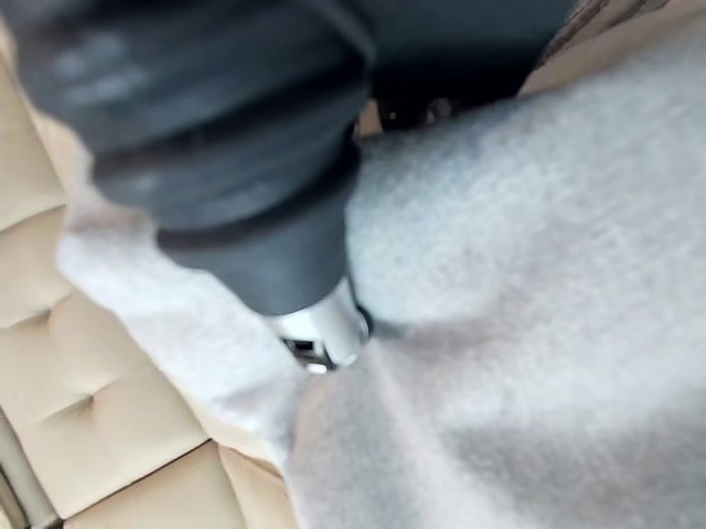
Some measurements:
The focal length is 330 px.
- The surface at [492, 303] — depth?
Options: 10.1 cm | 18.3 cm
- 10.1 cm
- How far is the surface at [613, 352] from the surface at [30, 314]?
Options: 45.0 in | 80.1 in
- 45.0 in
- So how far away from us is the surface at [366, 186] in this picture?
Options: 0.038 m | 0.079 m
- 0.079 m
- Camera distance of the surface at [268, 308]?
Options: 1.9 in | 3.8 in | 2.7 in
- 2.7 in
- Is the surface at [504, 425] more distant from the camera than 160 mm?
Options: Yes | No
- No
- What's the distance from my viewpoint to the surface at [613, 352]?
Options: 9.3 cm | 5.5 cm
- 9.3 cm
